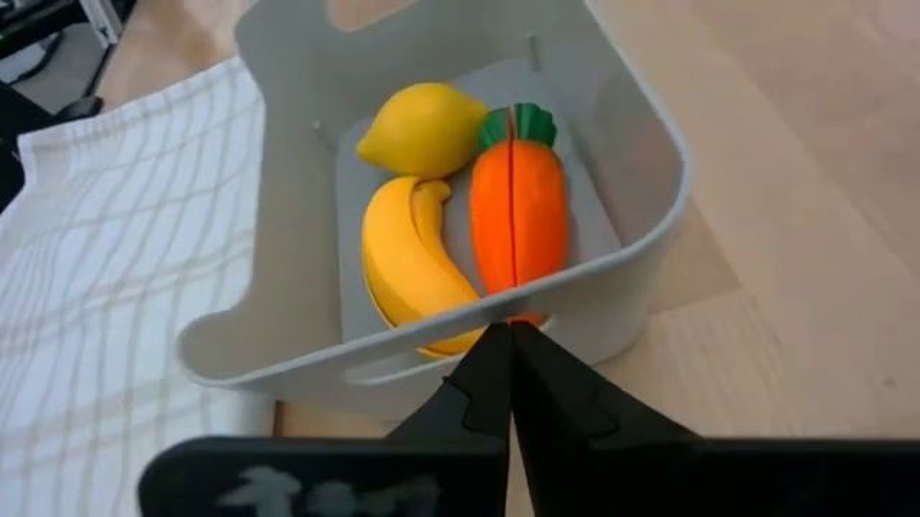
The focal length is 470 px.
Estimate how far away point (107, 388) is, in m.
0.196
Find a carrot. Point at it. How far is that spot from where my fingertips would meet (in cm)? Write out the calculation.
Where the fingertips would meet: at (507, 338), depth ≈ 10.9 cm
Carrot: at (519, 216), depth ≈ 15.6 cm
Forward = object depth − fingertip depth = 15.6 − 10.9 = 4.7 cm
Right of the fingertips ≈ 0.9 cm
Down from the fingertips ≈ -3.3 cm
Straight-line distance = √(forward² + right² + down²) = √(4.7² + 0.9² + (-3.3)²) = 5.8 cm
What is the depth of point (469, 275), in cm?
18.1
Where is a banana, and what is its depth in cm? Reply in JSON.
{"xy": [407, 262], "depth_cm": 16.3}
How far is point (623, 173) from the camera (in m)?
0.150
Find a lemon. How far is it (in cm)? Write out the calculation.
Pixel: (417, 128)
Opposite edges: (406, 174), (441, 83)
Size in the image = √((441 − 406)² + (174 − 83)²) = 97 px
Actual size ≈ 4.0 cm
Distance = focal length × actual size / size in the image = 470 × 4.0 / 97 = 19.4 cm
